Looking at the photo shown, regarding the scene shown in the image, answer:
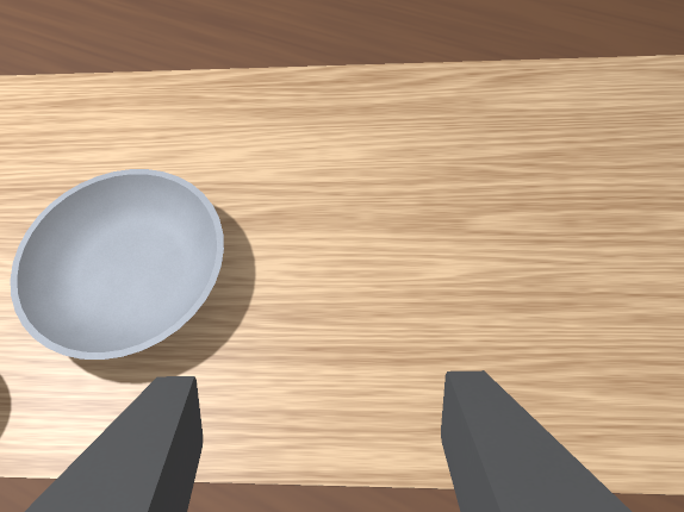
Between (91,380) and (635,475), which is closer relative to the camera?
(635,475)

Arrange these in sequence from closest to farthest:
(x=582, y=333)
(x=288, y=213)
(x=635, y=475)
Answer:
(x=635, y=475) < (x=582, y=333) < (x=288, y=213)

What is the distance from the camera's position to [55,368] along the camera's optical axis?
253mm

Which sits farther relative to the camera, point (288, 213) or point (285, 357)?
point (288, 213)

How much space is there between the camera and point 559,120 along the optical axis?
302mm

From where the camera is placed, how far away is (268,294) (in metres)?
0.27

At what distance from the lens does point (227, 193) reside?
292 millimetres

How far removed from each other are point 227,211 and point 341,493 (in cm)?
14.0

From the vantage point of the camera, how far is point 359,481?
0.23 meters

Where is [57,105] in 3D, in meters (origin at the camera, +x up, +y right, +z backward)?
(0.084, -0.158, -0.326)

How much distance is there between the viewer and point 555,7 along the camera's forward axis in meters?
0.34

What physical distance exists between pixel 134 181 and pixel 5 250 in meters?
0.07

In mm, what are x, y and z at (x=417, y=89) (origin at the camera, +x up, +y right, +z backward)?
(88, 40, -317)

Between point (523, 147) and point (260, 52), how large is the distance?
6.12 inches

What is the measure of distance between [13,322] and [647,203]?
294 millimetres

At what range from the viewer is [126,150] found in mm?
308

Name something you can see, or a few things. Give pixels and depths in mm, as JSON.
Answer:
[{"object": "bowl", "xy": [117, 264], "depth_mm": 271}]

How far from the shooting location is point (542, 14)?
0.34 metres
